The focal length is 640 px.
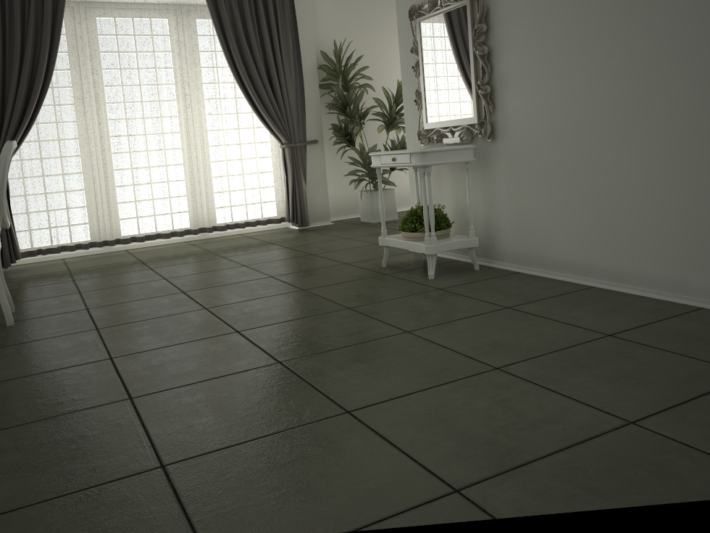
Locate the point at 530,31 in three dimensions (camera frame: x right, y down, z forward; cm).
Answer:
(101, -134, 356)

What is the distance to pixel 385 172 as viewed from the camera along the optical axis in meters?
6.89

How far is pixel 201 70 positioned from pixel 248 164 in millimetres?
1083

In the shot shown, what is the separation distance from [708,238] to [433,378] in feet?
4.87

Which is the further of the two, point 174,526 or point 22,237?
point 22,237

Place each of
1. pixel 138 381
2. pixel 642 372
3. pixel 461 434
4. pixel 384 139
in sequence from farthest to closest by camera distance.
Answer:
1. pixel 384 139
2. pixel 138 381
3. pixel 642 372
4. pixel 461 434

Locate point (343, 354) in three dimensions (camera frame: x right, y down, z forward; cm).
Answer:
(-5, 36, 269)

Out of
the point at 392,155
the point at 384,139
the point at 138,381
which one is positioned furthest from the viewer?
the point at 384,139

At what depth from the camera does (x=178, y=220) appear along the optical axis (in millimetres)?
6465

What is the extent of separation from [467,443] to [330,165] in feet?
19.8

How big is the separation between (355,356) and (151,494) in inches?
43.4

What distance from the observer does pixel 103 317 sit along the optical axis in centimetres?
370

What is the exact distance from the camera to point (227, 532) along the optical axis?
152 centimetres

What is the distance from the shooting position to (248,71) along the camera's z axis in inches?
254

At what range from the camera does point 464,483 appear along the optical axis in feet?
5.37

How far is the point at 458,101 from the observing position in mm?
4158

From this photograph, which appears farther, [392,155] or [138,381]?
[392,155]

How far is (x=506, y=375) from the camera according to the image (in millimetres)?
2314

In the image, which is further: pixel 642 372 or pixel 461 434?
pixel 642 372

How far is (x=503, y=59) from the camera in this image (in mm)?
3801

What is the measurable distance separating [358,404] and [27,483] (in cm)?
99

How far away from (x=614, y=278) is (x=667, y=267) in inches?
12.9

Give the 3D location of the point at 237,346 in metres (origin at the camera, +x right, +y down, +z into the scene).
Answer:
(-0.53, 0.36, 2.94)
